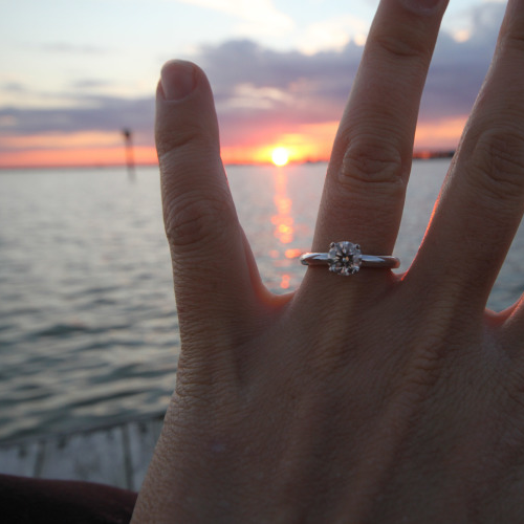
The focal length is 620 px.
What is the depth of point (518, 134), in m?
0.413
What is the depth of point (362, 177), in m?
0.414
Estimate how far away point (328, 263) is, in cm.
40.0
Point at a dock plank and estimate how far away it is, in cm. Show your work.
Location: (87, 457)
Edges: (41, 459), (127, 455)
Apparent span = √((127 - 41)² + (459 - 455)²) = 86 px
Actual span ≈ 14.0 cm
Distance from the camera = focal length × actual span / apparent span = 620 × 14.0 / 86 = 100.9 cm
